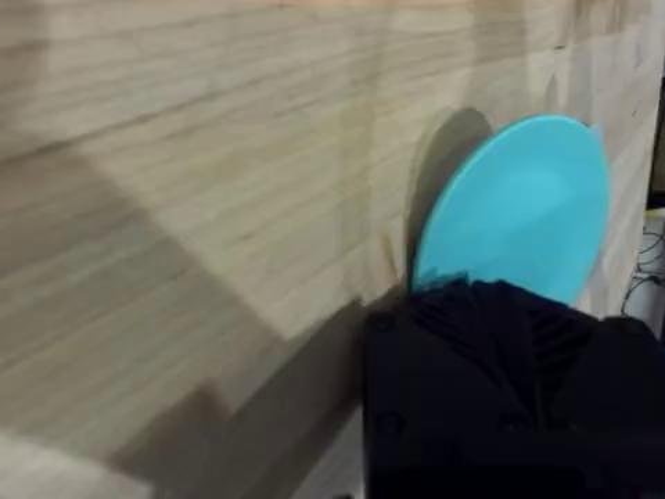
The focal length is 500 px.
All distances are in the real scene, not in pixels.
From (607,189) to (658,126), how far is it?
1.295m

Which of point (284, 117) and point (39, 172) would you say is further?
point (284, 117)

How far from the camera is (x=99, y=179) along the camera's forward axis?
0.090m

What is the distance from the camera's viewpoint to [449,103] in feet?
0.648

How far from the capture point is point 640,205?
873mm

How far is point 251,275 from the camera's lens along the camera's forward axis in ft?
0.401

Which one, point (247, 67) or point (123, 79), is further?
point (247, 67)

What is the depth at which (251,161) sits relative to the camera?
0.385 feet

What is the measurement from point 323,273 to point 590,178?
13.0 cm

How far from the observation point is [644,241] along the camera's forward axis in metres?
2.303

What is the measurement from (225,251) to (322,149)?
0.138ft

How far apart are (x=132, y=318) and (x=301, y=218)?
0.171 feet

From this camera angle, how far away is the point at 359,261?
0.160 meters

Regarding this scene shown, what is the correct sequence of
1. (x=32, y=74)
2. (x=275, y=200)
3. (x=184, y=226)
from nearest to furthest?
(x=32, y=74) → (x=184, y=226) → (x=275, y=200)

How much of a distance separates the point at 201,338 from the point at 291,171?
47 millimetres

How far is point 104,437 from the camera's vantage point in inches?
3.81

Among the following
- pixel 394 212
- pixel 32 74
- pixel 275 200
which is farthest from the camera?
pixel 394 212

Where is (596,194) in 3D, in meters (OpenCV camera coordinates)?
(0.112, -0.023, 0.210)

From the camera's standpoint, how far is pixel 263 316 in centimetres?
12.8

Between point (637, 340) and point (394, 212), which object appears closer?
point (637, 340)

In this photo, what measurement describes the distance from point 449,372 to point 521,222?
9.1 centimetres

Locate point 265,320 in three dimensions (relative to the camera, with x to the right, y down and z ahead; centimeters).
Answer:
(-1.7, 1.8, 12.9)

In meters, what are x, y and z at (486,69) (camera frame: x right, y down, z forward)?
(0.069, -0.080, 0.224)
